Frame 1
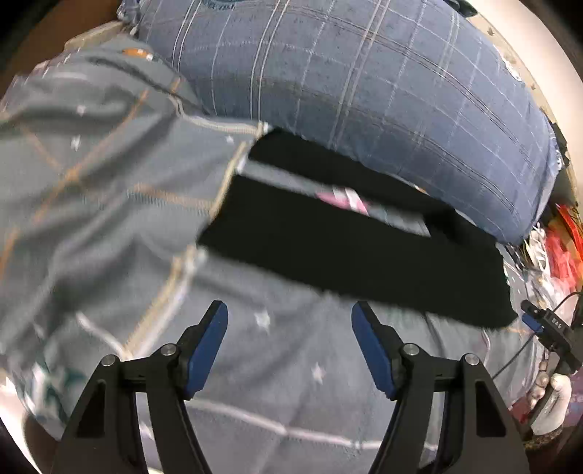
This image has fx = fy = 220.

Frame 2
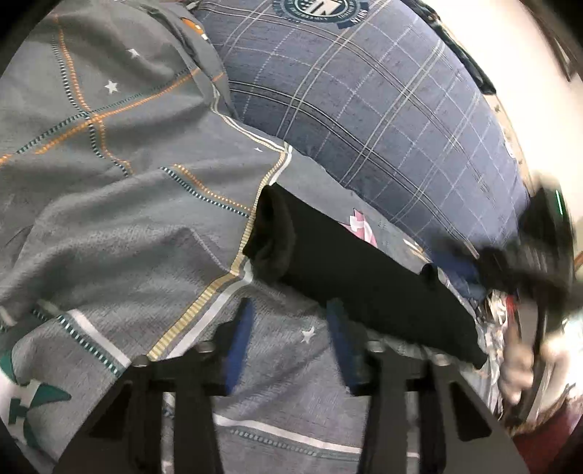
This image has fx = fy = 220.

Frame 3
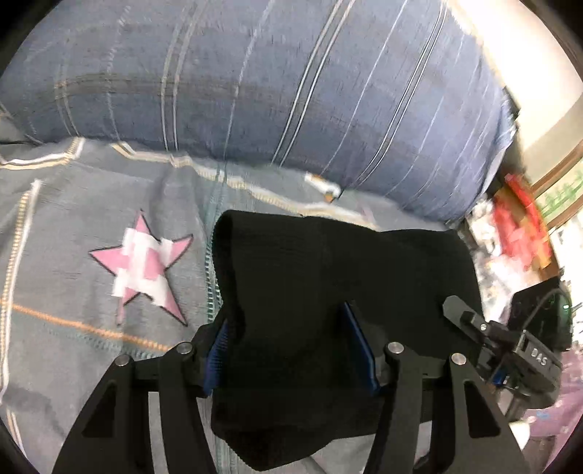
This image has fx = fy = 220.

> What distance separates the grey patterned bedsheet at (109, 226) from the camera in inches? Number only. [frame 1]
6.3
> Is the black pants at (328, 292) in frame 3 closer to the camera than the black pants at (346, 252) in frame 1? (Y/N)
Y
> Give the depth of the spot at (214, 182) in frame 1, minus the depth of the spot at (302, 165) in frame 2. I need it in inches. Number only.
-3.1
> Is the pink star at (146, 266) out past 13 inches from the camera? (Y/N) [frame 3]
N
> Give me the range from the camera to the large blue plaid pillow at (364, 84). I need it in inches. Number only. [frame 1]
11.5
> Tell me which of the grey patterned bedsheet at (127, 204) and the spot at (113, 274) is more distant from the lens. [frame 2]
grey patterned bedsheet at (127, 204)
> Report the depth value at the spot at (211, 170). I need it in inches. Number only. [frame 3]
9.5
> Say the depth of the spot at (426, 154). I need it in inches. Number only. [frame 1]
14.3
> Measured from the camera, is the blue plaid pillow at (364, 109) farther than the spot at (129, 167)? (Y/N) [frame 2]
Y
